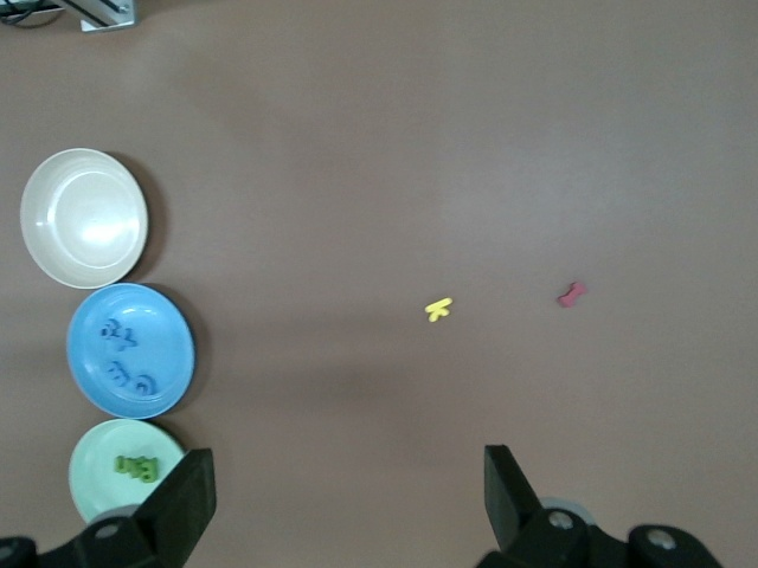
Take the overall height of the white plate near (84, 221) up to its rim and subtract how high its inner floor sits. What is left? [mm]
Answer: roughly 22 millimeters
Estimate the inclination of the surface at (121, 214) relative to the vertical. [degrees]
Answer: roughly 88°
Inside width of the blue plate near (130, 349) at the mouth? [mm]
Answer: roughly 186 millimeters
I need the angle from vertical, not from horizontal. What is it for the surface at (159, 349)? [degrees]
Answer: roughly 89°
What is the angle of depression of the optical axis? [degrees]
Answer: roughly 80°
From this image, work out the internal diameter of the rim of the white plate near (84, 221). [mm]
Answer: roughly 179 millimeters
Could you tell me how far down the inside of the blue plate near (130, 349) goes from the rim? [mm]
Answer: roughly 20 millimeters
